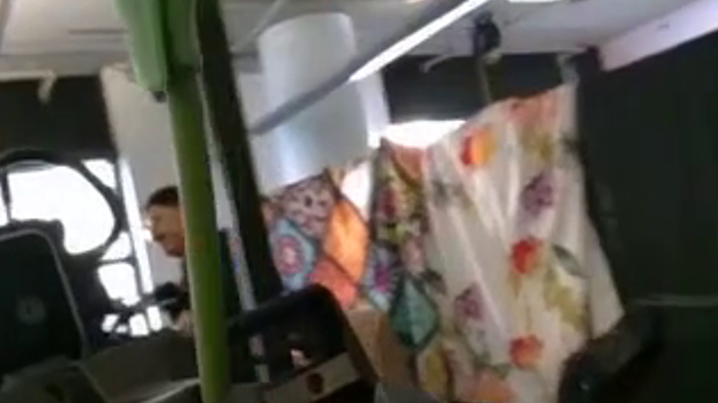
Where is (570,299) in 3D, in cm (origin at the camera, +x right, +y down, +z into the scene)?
(70.5, 33.9, 260.9)

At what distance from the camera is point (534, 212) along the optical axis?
2685 millimetres

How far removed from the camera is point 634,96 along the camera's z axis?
8.006 feet

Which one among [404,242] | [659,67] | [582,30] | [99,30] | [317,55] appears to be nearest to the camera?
[659,67]

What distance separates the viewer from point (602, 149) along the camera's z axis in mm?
2529

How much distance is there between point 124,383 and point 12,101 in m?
4.85

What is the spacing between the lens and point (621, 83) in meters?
2.47

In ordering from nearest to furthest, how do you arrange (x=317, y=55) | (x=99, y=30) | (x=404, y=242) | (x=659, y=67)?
(x=659, y=67), (x=404, y=242), (x=99, y=30), (x=317, y=55)

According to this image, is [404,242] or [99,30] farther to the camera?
[99,30]

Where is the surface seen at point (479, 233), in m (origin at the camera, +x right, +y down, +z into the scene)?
(0.442, 0.128, 2.890)

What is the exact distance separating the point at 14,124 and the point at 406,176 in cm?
270.8

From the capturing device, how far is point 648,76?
240.9cm

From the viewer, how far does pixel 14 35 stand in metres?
4.10

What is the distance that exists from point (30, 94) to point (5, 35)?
572 mm

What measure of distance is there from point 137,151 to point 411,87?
192.9cm

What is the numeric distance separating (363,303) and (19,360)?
3297mm

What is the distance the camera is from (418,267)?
10.372 feet

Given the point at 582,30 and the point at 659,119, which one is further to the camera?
the point at 582,30

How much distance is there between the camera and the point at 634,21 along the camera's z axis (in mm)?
5607

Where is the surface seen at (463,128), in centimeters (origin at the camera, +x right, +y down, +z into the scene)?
(37.6, -26.3, 290.0)

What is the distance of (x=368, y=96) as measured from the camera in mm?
4891

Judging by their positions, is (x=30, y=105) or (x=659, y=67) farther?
(x=30, y=105)

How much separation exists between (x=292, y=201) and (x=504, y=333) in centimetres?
134.8
